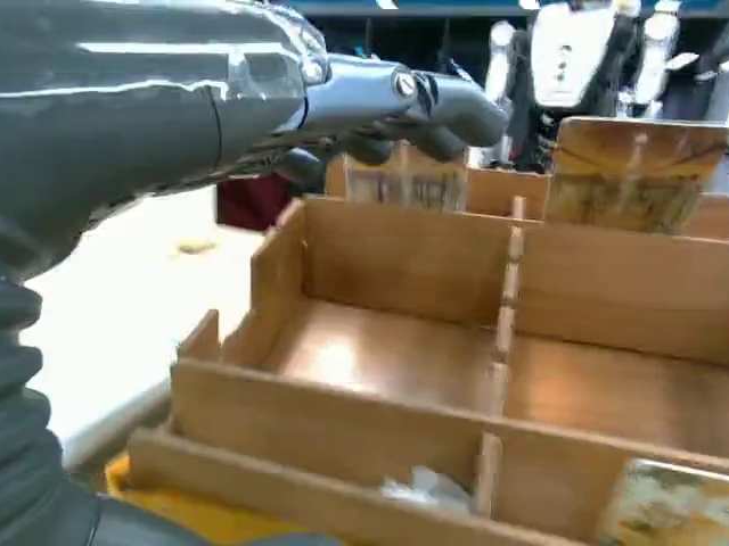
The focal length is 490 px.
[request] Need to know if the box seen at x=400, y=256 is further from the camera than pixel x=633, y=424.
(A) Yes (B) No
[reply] A
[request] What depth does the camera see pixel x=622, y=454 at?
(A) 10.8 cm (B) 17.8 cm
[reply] A
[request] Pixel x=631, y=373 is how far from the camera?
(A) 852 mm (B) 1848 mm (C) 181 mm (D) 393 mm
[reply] C
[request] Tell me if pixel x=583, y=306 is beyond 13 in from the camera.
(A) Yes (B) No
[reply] B
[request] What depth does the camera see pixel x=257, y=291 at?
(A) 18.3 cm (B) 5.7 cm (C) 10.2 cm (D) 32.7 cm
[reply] A
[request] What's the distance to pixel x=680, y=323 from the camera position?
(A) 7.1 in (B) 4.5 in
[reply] A
